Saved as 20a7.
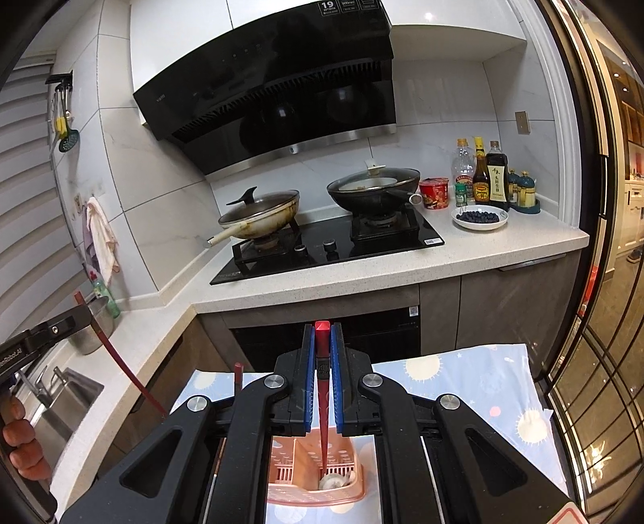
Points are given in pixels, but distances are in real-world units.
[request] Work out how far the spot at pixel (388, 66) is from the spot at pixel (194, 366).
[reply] 113.4cm
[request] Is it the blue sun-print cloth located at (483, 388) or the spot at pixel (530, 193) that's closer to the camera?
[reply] the blue sun-print cloth located at (483, 388)
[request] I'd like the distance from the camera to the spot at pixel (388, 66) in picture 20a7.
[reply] 58.2cm
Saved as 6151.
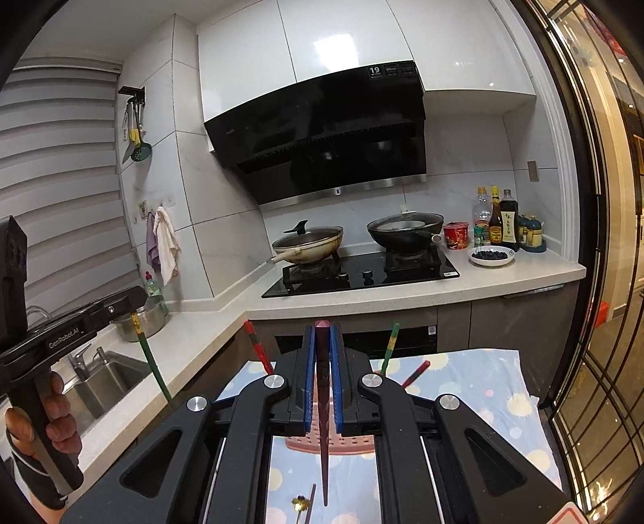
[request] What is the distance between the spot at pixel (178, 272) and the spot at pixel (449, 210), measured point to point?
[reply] 130.5cm
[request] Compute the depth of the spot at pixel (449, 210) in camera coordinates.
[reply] 113.2cm
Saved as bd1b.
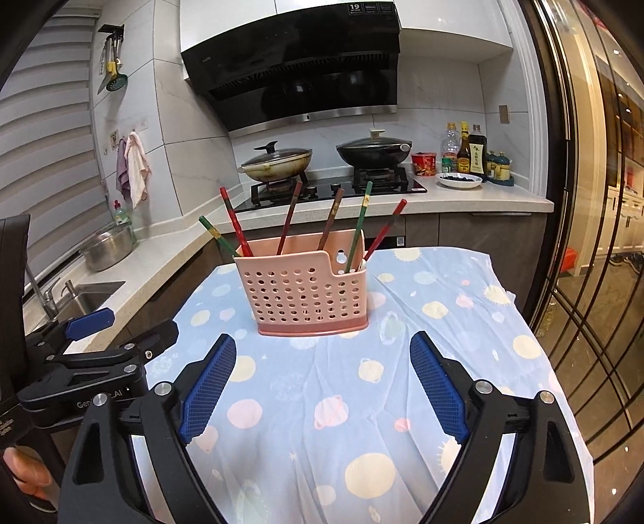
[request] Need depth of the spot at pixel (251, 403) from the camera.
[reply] 28.4cm
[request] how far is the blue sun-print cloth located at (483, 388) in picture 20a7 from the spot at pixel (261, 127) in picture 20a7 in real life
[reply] 105.4cm
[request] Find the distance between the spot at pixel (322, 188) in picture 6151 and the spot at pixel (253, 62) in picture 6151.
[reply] 70.4cm
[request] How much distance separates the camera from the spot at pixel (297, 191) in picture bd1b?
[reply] 34.8cm
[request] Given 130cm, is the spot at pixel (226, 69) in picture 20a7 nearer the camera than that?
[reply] yes
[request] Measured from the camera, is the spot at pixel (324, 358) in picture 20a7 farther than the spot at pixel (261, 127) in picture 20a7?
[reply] no
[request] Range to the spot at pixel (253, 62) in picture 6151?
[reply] 74.3cm
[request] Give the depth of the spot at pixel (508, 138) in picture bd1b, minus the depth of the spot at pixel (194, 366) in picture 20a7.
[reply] 15.9cm
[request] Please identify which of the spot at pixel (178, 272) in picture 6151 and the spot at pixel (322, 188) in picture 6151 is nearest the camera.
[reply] the spot at pixel (178, 272) in picture 6151
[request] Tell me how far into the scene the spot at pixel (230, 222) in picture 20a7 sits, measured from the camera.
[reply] 78.2cm
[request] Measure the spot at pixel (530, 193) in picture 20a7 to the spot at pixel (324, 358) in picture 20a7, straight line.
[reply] 98.4cm
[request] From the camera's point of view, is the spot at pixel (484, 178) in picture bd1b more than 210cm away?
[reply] no
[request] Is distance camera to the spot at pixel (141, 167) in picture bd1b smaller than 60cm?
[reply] no
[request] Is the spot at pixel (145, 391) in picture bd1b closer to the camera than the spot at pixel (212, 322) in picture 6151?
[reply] yes
